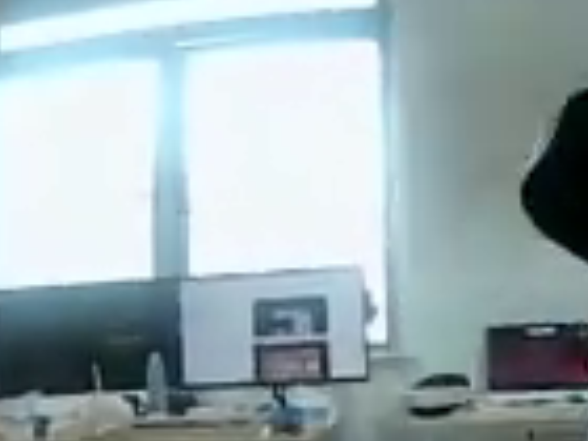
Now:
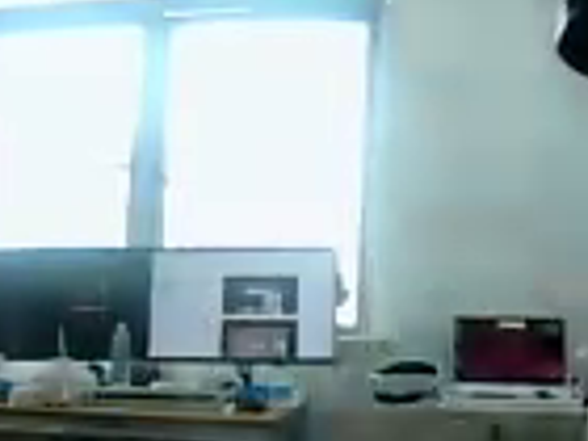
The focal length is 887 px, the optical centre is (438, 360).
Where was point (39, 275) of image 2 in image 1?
[70, 310]
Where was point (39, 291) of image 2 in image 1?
[71, 326]
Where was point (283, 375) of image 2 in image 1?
[318, 396]
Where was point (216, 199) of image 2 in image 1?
[239, 225]
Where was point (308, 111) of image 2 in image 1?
[326, 132]
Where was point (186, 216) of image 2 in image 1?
[210, 243]
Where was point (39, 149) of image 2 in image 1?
[62, 185]
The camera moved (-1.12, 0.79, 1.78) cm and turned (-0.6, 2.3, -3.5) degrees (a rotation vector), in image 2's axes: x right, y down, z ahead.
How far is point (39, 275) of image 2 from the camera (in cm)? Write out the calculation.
Same point in image 1: (70, 310)
Lens distortion: too large to triangulate
Depth ≈ 248.4 cm
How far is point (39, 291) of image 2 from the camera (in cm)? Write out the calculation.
Same point in image 1: (71, 326)
Lens distortion: too large to triangulate
Depth ≈ 247.9 cm
